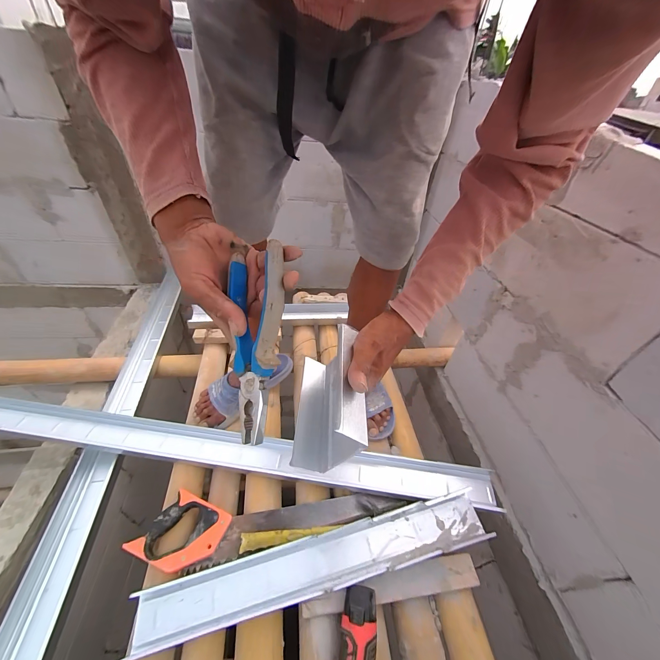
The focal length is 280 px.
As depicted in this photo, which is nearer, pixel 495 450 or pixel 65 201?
pixel 495 450

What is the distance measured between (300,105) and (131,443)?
29.12 inches

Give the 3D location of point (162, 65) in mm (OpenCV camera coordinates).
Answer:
(-167, -265, 282)

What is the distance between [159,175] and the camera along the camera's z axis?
11.48 inches

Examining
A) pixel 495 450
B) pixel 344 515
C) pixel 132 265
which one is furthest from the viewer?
pixel 132 265

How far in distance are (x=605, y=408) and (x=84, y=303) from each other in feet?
5.639

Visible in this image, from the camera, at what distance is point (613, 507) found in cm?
47.4

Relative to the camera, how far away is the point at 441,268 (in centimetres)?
32.6

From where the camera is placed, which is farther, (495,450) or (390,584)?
(495,450)

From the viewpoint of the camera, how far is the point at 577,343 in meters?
0.544

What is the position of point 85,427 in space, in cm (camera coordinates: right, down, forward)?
(-56.9, 22.5, 65.5)

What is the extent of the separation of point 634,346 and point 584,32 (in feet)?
1.617

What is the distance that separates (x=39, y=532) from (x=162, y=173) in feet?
2.716

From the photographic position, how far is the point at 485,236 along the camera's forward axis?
0.311 meters

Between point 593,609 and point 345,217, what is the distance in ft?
4.078

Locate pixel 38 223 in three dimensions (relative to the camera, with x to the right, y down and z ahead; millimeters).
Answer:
(-1070, -391, 1036)

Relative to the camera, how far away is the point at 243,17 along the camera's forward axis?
13.10 inches

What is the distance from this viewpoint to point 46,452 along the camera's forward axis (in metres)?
0.708

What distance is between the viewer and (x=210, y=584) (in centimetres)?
47.2

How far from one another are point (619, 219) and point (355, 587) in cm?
74.2

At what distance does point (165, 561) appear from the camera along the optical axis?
0.482m

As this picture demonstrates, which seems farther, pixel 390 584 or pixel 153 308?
pixel 153 308

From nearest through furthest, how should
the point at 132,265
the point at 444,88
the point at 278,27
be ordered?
the point at 278,27, the point at 444,88, the point at 132,265
